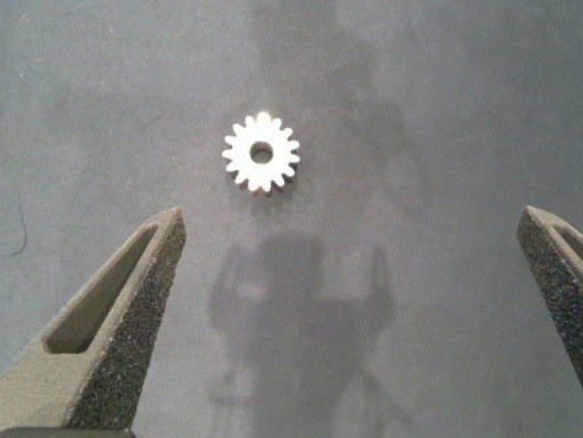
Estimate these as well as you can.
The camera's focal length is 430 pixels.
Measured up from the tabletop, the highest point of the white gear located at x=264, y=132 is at 2.5 cm.
